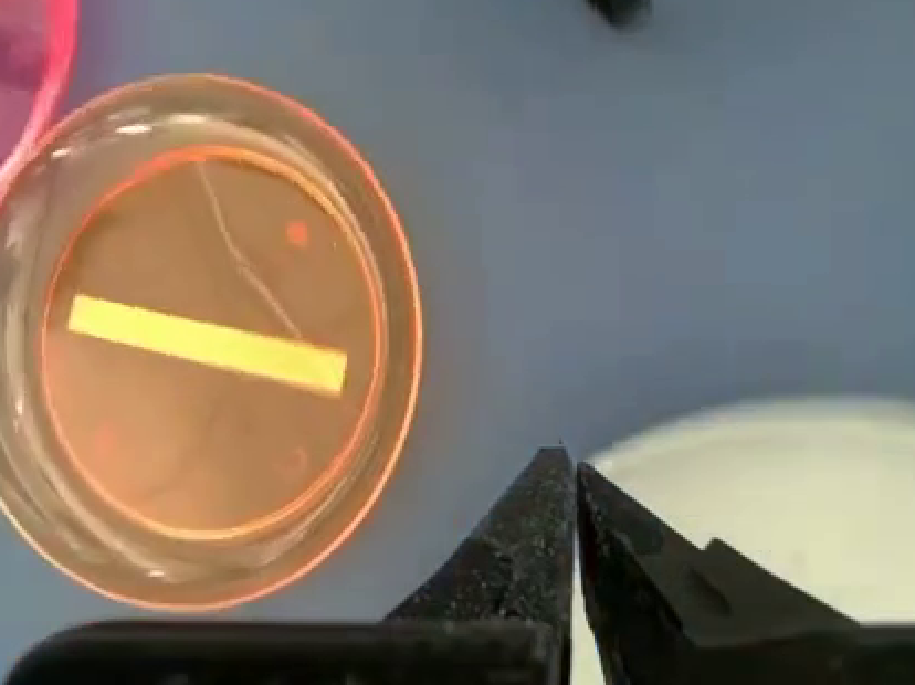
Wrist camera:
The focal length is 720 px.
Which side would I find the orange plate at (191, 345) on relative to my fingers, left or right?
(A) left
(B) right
(A)
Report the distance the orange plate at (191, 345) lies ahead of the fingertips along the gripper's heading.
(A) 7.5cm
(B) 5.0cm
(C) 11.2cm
(C)
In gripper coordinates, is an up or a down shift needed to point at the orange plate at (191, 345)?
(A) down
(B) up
(A)
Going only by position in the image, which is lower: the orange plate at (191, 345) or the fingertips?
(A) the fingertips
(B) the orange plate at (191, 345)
(A)
